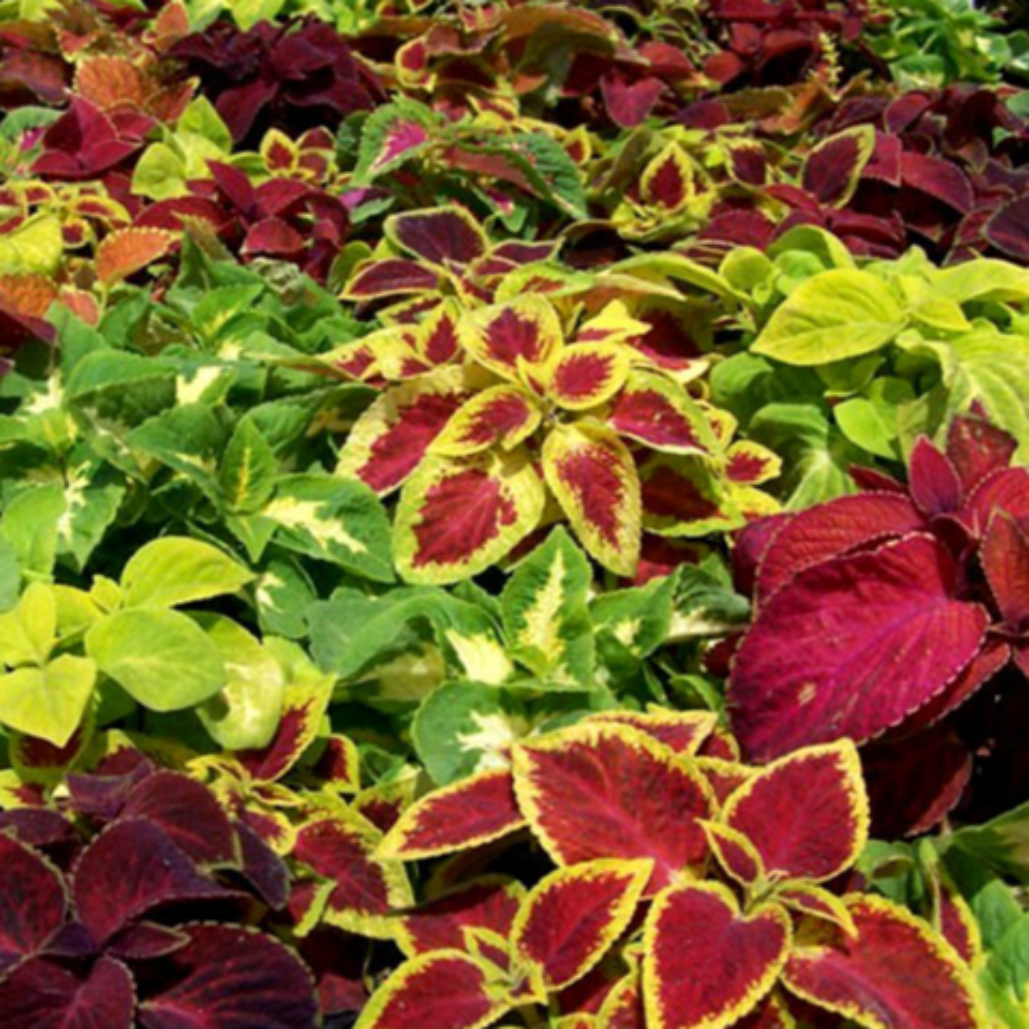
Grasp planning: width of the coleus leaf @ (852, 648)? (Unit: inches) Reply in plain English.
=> A gripper closing on the coleus leaf @ (852, 648) needs an opening of about 3.1in.
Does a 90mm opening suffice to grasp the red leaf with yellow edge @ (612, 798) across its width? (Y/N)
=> Y
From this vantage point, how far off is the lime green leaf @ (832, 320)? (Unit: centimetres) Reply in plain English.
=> From the lens, the lime green leaf @ (832, 320) is about 129.1cm away.
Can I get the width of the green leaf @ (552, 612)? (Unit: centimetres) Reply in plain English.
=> From the image, the width of the green leaf @ (552, 612) is estimated at 4.1cm.
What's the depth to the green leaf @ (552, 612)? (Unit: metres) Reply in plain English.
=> Measured from the camera, the green leaf @ (552, 612) is 1.140m away.
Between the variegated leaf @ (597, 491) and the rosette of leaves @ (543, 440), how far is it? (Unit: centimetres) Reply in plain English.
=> The distance from the rosette of leaves @ (543, 440) to the variegated leaf @ (597, 491) is 4.6cm.
